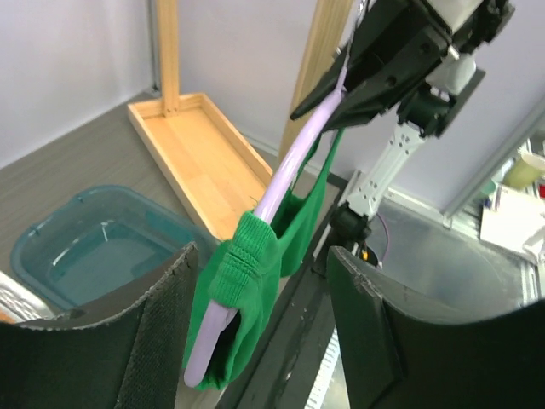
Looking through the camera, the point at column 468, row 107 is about 76.9 cm away.
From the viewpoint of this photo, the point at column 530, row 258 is 88.3 cm away.
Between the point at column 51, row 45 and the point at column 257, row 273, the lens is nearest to the point at column 257, row 273.
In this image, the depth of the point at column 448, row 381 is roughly 5.8 cm.
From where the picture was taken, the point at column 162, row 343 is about 9.5 cm away.
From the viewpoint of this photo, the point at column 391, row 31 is 26.4 cm away.
